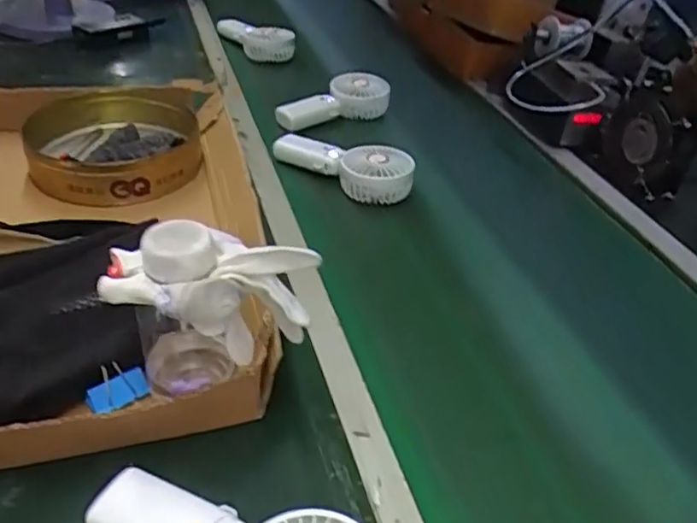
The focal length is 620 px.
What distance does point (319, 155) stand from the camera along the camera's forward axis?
0.759m

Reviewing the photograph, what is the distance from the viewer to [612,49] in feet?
3.876

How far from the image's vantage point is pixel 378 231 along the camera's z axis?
787mm

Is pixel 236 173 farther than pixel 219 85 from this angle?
No

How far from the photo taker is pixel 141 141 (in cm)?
68.0

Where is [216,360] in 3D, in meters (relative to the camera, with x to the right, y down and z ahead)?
(-0.098, 0.074, 0.462)

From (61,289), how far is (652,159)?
2.372 ft

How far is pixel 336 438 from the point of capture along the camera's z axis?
44.5 cm

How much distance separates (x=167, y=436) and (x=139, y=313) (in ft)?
0.326

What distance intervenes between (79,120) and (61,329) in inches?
15.83

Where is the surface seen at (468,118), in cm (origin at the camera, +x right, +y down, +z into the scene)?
(18.6, -22.2, 96.2)

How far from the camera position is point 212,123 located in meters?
0.799

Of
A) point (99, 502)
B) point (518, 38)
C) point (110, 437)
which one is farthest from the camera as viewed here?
point (518, 38)

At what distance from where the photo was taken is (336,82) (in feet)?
3.208

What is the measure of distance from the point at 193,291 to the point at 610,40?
40.54 inches

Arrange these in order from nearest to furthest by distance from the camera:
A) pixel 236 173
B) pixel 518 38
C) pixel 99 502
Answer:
1. pixel 99 502
2. pixel 236 173
3. pixel 518 38

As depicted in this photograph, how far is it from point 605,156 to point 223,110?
0.531 meters

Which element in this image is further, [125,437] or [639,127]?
[639,127]

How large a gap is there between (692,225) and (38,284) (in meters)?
0.838

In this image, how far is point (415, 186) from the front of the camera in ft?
2.461

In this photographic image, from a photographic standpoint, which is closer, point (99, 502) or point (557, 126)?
point (99, 502)

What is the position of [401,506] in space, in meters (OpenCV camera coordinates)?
(0.035, 0.165, 0.417)

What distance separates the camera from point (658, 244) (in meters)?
0.748
